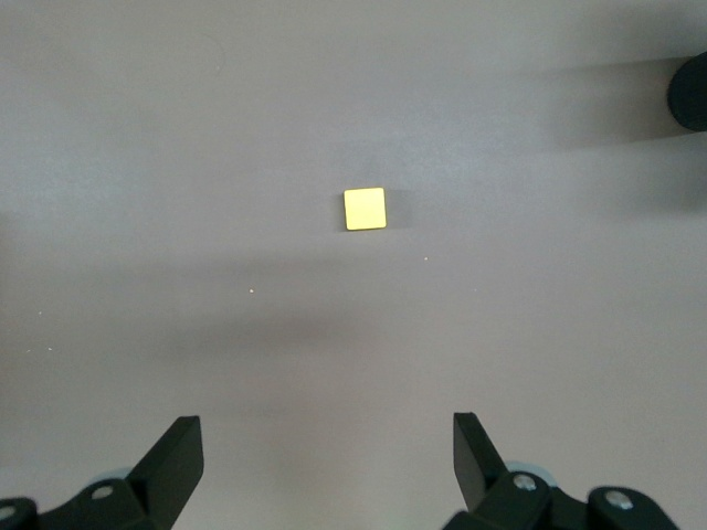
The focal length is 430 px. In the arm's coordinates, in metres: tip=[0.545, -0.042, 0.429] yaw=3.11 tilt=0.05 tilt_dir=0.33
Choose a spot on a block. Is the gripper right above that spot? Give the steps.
Block: at (365, 209)
Where the gripper would land: (360, 268)
Gap right in the picture ≈ 0.007 m
Gap up in the picture ≈ 0.080 m
Picture right, in the arm's axes = (cos(yaw), sin(yaw)) = (cos(3.11), sin(3.11)) = (-1.000, 0.032)
Picture up, in the arm's axes = (-sin(yaw), cos(yaw)) = (-0.032, -1.000)
Move = gap right × picture right + gap up × picture up = 0.007 × (-1.000, 0.032) + 0.080 × (-0.032, -1.000) = (-0.010, -0.080) m
Goal = tip + move = (0.545, -0.042) + (-0.010, -0.080) = (0.535, -0.122) m
Length of the move = √((-0.010)² + (-0.080)²) = 0.081 m
Lined up (within 0.02 m)? 0.081 ≥ 0.02, so no
